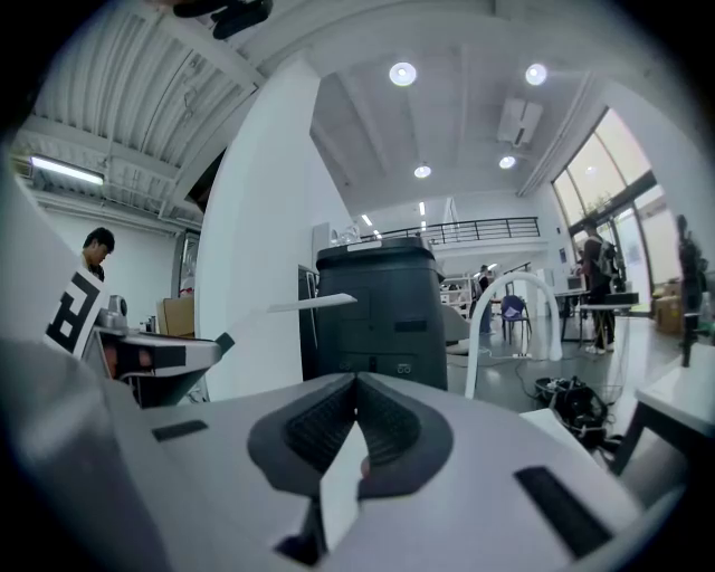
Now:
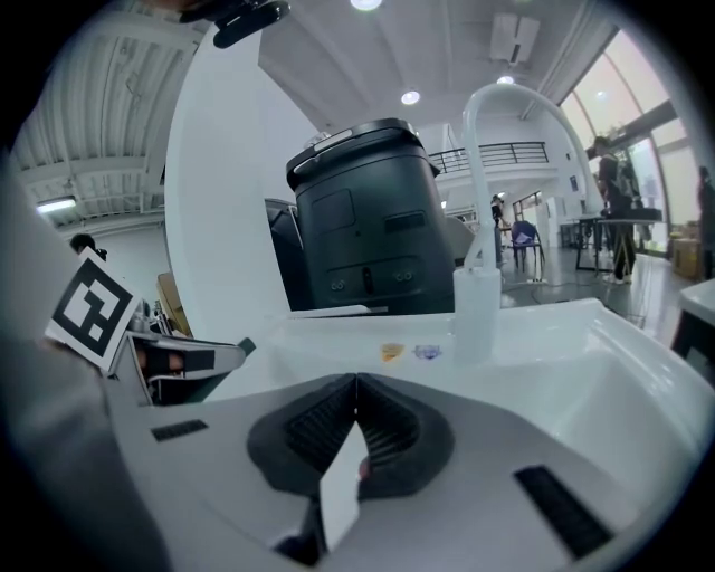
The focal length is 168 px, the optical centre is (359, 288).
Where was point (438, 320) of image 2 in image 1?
hidden
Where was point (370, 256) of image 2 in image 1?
[378, 348]
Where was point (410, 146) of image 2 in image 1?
[424, 259]
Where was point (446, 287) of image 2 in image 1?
[438, 381]
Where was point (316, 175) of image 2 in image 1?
[342, 265]
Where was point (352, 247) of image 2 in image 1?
[364, 338]
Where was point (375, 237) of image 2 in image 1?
[385, 334]
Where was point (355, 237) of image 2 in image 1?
[368, 330]
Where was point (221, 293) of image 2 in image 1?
[255, 372]
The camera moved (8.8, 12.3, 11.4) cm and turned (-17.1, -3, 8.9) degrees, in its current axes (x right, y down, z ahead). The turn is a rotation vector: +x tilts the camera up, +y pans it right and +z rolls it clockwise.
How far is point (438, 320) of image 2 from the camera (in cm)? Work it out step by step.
In image 1: hidden, so can't triangulate
Estimated depth: about 26.6 cm
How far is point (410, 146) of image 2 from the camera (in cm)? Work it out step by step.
In image 1: (424, 259)
Lens distortion: too large to triangulate
Estimated depth: about 42.5 cm
